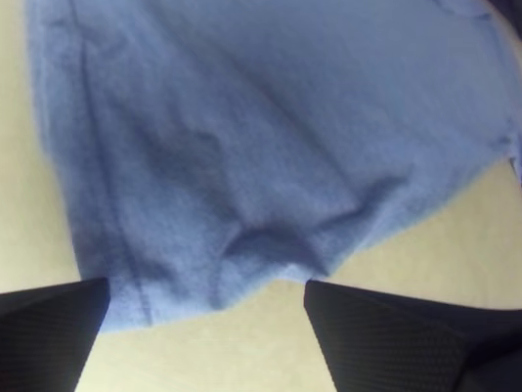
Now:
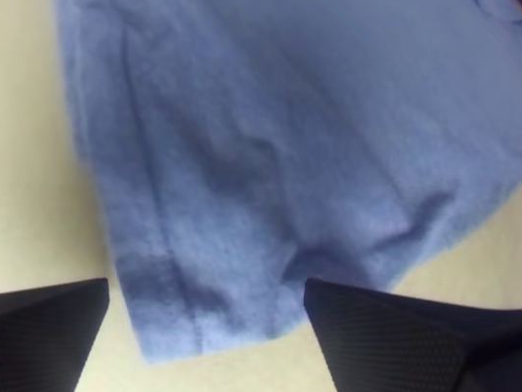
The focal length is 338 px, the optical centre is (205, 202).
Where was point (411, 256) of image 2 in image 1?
[358, 234]
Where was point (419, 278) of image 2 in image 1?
[374, 256]
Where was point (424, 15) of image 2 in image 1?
[376, 14]
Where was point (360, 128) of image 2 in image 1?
[303, 119]
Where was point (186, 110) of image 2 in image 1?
[136, 109]
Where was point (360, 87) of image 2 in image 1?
[303, 82]
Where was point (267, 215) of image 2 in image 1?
[210, 197]
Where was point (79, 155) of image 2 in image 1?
[44, 151]
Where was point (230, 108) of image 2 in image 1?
[176, 105]
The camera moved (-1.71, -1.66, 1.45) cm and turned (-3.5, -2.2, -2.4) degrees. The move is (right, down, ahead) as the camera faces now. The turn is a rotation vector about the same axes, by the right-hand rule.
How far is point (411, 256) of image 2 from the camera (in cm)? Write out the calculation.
In image 1: (358, 234)
Lens distortion: too large to triangulate
Estimated depth ≈ 14.9 cm
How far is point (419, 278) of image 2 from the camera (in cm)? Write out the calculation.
In image 1: (374, 256)
Lens distortion: too large to triangulate
Estimated depth ≈ 15.7 cm
